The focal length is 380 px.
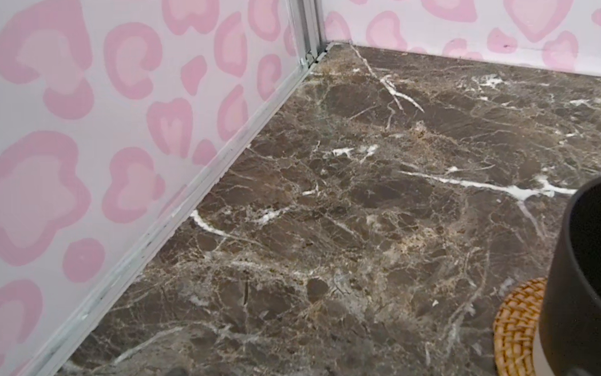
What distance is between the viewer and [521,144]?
324 mm

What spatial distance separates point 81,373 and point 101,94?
0.628ft

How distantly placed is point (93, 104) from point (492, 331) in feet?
1.092

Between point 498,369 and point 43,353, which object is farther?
point 43,353

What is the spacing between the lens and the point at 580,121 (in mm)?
328

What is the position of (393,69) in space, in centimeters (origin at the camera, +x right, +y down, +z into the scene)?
(11.4, -13.5, 44.8)

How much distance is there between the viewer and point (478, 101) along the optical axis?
37.8 cm

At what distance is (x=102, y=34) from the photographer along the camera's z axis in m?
0.330

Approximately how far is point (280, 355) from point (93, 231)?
20.3cm

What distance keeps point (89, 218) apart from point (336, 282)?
0.215 meters

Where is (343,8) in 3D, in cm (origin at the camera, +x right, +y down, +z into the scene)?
(6.1, -23.1, 51.8)

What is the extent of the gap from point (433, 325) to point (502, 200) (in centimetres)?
11.8

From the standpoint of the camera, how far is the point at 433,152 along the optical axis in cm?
34.0

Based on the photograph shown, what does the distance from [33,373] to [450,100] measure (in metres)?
0.414

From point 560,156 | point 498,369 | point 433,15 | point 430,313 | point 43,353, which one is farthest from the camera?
point 433,15

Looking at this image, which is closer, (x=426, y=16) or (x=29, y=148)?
(x=29, y=148)

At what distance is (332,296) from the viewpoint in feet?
0.872

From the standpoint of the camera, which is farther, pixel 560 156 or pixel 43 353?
pixel 43 353

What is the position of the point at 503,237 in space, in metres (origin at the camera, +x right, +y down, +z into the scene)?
(0.151, 0.035, 0.265)

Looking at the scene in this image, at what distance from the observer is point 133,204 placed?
0.388 m

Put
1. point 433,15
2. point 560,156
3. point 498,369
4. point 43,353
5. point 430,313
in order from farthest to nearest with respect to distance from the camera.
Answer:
point 433,15, point 43,353, point 560,156, point 430,313, point 498,369

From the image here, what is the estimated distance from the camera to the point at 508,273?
0.803 feet

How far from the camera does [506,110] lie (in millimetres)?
359
